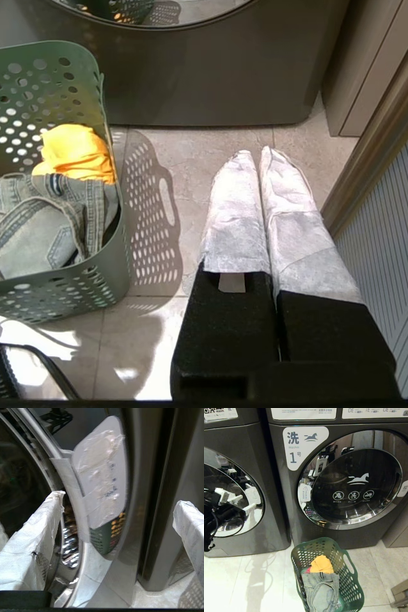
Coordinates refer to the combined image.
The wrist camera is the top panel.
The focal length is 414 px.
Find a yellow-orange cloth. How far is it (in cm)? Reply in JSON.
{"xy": [77, 151], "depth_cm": 75.2}
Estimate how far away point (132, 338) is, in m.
0.713
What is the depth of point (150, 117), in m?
0.904
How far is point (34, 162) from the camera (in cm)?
81.8
